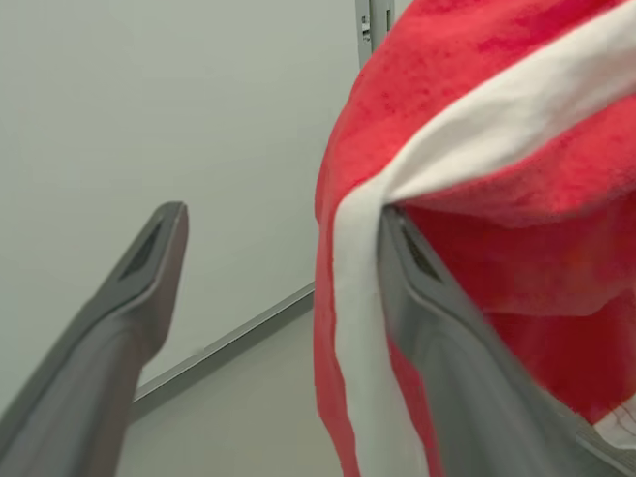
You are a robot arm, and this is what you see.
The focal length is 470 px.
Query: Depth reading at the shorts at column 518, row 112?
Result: roughly 10.5 centimeters
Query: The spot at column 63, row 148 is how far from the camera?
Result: roughly 49.6 centimeters
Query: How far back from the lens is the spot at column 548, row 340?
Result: roughly 14.2 centimeters
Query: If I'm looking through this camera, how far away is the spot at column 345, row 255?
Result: roughly 11.2 centimeters
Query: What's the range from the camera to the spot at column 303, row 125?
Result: roughly 69.9 centimeters
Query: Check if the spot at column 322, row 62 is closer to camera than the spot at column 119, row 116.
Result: no
